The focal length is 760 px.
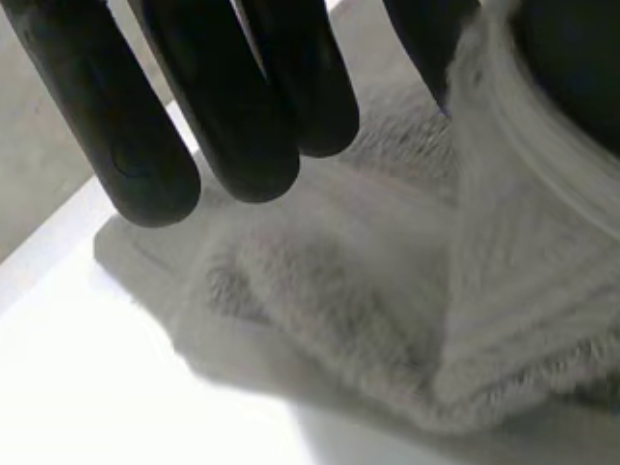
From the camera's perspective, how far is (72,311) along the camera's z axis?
0.460 metres

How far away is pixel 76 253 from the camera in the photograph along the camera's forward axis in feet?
1.716

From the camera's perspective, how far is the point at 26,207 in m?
0.647

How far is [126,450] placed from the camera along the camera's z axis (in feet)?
1.055

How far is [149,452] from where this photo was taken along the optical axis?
309 millimetres

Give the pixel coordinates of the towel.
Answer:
(611, 327)
